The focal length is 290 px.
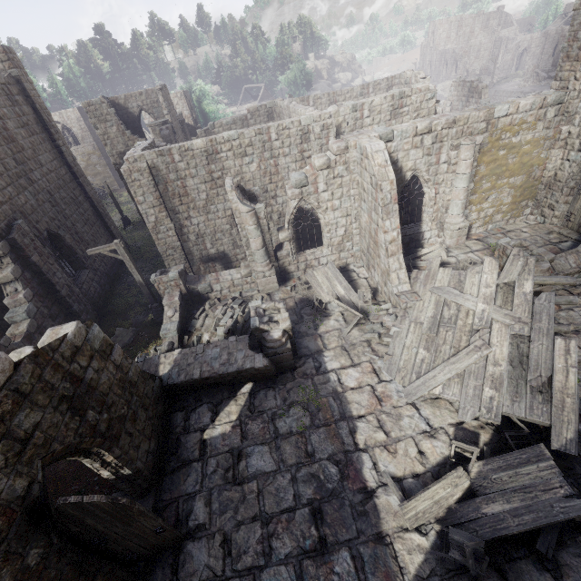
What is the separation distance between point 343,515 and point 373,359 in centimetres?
493

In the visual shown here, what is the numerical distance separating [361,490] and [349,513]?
61 centimetres

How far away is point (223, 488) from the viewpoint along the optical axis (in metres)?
8.14

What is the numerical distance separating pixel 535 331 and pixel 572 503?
4460mm

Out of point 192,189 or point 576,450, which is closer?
point 576,450

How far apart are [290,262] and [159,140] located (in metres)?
19.6

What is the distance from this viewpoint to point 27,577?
4.52 metres

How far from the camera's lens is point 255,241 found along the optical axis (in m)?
13.3

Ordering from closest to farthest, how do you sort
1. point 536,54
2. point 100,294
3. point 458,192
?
1. point 458,192
2. point 100,294
3. point 536,54

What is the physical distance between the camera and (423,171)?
13328 millimetres

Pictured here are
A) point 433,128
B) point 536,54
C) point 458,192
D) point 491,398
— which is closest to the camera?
point 491,398

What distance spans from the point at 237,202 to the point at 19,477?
1047 centimetres

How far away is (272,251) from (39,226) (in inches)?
466

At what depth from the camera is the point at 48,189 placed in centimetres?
1634

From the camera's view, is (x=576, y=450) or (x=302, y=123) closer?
(x=576, y=450)

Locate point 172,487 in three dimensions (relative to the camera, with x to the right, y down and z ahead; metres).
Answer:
(-3.41, 5.72, 8.41)

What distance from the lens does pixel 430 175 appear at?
13.5 metres

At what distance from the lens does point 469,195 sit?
560 inches

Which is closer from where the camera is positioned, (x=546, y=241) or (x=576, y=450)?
(x=576, y=450)

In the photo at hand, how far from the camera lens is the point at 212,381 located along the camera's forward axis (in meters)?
10.4

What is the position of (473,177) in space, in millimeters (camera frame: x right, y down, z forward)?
(8629, -5331, 13703)

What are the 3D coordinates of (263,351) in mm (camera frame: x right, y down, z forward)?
(-938, 2147, 10180)

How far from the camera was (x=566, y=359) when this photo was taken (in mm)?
7859
